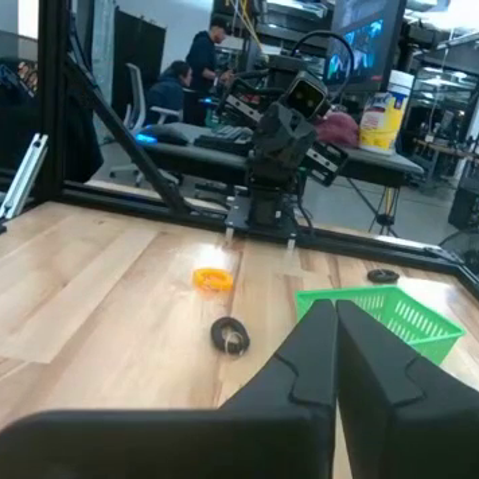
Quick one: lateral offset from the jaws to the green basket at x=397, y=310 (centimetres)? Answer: right by 11.3
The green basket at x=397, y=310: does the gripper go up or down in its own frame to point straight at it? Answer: down
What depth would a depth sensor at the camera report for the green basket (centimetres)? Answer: 52.2
